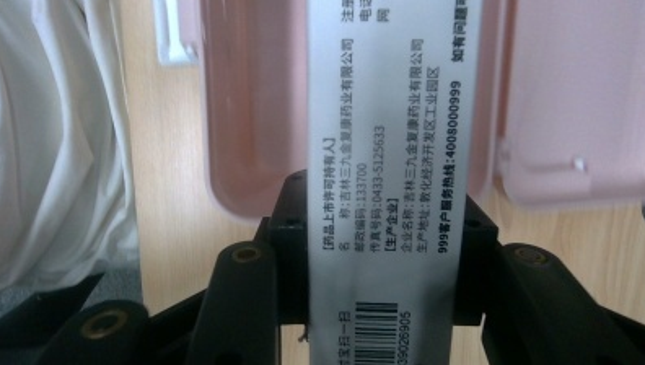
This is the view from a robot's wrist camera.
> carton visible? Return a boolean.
True
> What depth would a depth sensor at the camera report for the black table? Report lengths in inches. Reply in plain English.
I don't see the black table anywhere in the frame.
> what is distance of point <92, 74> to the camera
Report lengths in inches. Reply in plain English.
Point <92, 74> lies at roughly 11.7 inches from the camera.
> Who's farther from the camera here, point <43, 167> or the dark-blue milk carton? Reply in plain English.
I don't see a dark-blue milk carton.
